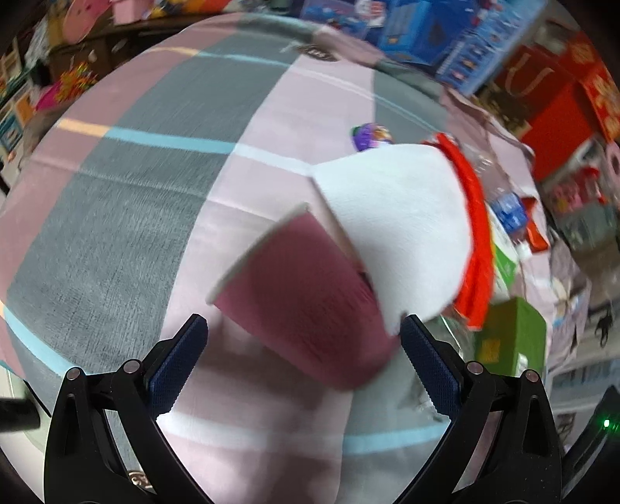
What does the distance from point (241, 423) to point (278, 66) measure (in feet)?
1.355

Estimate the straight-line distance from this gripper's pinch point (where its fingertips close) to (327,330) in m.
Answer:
0.031

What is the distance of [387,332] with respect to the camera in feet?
0.364

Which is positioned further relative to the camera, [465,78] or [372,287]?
[465,78]

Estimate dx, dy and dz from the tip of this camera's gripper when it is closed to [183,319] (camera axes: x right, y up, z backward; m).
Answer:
(-0.075, -0.008, -0.003)

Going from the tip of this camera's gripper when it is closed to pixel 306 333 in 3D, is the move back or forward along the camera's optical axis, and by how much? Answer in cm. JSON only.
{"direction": "back", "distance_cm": 2.9}

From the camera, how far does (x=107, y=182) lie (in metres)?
0.150

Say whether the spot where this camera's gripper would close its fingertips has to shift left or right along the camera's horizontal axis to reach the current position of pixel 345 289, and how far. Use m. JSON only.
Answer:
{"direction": "right", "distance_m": 0.019}

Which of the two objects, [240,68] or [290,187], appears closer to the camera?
[290,187]

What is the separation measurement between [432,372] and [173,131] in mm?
265

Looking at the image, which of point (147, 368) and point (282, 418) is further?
point (282, 418)

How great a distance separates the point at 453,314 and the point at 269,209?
0.527ft

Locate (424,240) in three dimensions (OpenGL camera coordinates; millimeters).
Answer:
(77, 7, -138)

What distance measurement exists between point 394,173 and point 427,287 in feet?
0.295

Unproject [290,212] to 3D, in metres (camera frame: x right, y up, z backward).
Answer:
(-0.009, 0.030, -0.181)

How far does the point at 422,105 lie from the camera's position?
1.088ft

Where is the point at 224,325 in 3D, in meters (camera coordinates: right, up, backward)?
(-0.049, -0.046, -0.139)

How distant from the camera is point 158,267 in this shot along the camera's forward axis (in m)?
0.140

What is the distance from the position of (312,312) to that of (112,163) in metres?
0.219

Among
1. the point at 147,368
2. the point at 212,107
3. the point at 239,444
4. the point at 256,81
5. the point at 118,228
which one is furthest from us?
the point at 256,81

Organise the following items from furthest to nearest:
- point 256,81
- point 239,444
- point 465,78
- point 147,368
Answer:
1. point 465,78
2. point 256,81
3. point 239,444
4. point 147,368

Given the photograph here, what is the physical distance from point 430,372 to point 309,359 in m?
0.056

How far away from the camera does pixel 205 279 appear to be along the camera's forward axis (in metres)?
0.146

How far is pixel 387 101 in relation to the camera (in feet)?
0.998

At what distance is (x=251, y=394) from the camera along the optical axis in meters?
0.127

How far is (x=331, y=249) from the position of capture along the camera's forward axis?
108 mm

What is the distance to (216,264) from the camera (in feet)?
0.498
